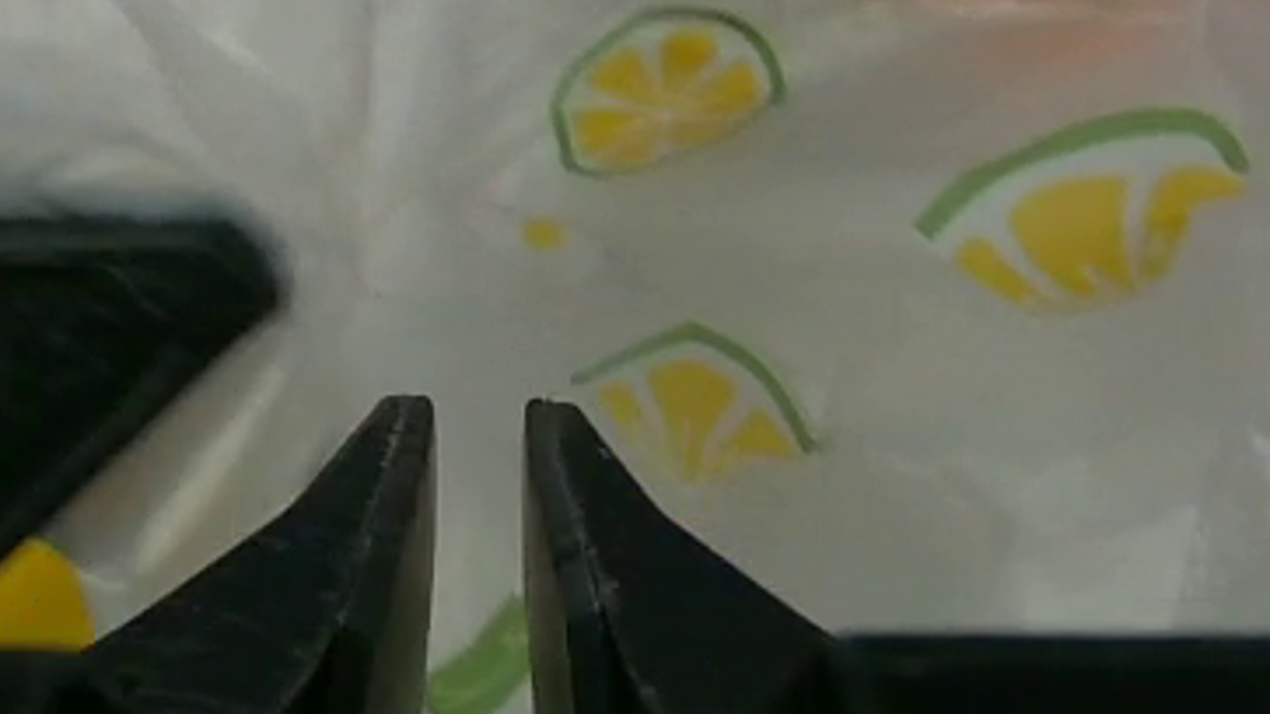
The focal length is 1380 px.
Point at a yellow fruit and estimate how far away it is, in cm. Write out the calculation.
Pixel: (676, 78)
Edges: (554, 123), (764, 46)
Size in pixels = √((764 - 554)² + (123 - 46)²) = 224 px
True size ≈ 6.0 cm
Depth = focal length · true size / size in pixels = 1380 · 6.0 / 224 = 37.0 cm
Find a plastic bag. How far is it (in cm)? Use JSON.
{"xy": [981, 61], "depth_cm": 33.6}
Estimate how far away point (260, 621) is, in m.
0.085
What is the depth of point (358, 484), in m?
0.114
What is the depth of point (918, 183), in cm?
33.4
